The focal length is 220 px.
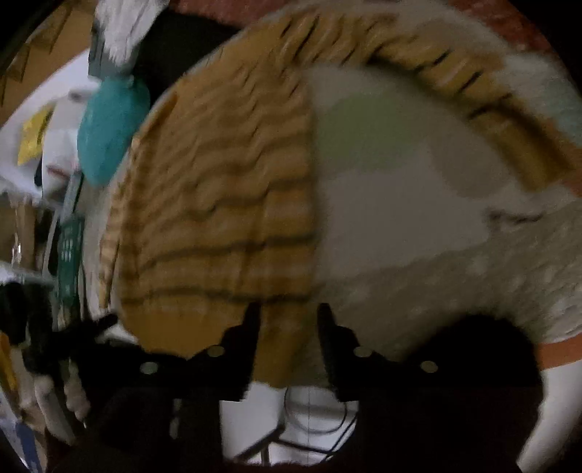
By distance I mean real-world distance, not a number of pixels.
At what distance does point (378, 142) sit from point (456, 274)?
0.107 meters

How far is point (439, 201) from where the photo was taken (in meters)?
0.115

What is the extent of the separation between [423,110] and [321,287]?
162 mm

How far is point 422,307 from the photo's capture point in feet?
0.368

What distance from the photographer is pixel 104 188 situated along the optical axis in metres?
0.595

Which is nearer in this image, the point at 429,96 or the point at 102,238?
the point at 429,96

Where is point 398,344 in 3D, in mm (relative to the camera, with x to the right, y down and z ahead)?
(68, 57, 117)

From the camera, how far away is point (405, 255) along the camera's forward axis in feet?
0.402

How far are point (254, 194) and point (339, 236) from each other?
0.283ft

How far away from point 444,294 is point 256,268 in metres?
0.136

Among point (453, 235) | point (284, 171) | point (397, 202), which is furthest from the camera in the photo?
point (284, 171)

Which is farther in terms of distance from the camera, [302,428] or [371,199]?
[302,428]

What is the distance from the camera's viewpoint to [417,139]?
0.421ft

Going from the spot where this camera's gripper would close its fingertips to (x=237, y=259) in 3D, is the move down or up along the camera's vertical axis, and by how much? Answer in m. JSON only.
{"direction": "up", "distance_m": 0.029}

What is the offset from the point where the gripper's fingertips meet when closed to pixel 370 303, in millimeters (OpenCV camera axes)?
(50, -3, 1)

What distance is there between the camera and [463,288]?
99 mm

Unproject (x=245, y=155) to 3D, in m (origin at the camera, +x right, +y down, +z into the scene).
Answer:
(-0.042, -0.095, 0.208)

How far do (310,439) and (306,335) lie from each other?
0.524 meters

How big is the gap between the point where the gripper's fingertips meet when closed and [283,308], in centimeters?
3.1

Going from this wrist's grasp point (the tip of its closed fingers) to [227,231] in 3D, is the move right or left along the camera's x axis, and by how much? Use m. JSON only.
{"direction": "left", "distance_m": 0.055}

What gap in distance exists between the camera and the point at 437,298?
0.353ft

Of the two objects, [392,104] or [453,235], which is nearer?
[453,235]

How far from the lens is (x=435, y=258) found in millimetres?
112

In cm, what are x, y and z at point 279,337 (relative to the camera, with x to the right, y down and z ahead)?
(-0.6, 6.5, 15.8)

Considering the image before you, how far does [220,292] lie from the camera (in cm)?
19.0

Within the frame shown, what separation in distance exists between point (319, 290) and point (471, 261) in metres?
0.102

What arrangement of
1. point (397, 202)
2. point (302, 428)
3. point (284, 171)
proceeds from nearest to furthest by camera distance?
point (397, 202) < point (284, 171) < point (302, 428)
